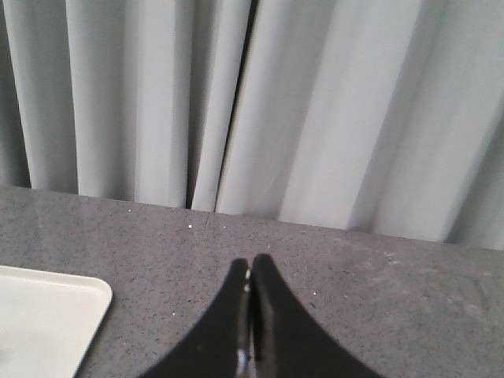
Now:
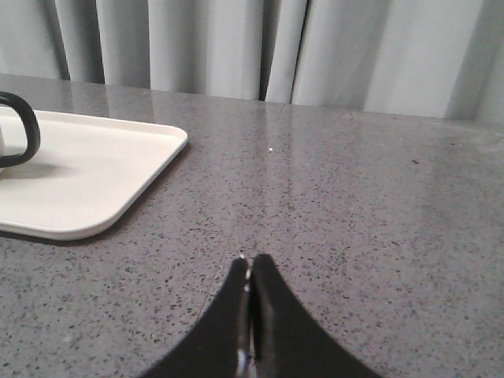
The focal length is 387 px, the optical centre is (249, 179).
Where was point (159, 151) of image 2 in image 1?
[84, 313]
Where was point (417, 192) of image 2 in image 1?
hidden
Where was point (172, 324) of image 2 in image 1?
out of view
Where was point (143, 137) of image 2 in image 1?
[69, 288]
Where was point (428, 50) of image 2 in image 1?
[333, 175]
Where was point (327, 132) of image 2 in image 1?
hidden
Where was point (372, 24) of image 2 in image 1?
[287, 149]
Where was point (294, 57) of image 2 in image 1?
[218, 174]
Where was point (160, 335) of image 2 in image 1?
out of view
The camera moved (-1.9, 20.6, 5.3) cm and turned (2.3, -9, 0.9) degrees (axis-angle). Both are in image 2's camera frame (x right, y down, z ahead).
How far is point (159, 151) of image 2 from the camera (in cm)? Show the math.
In image 1: (84, 313)
Lens distortion: small
With the camera's turn undone = (84, 313) rotated by (-2.3, 9, -0.9) degrees = (152, 325)
Parallax in y = 325 - 151 = 174 px
Pixels from centre = 325 - 179 = 146 px
Depth = (focal length · move down - pixels from centre · move ahead) / parallax = (387 · 20.6 - 146 · 5.3) / 174 = (7972.2 - 773.8) / 174 = 7198.4 / 174 = 41.4 cm
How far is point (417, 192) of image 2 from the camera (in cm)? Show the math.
In image 1: hidden, so can't triangulate
Depth ≈ 37.3 cm
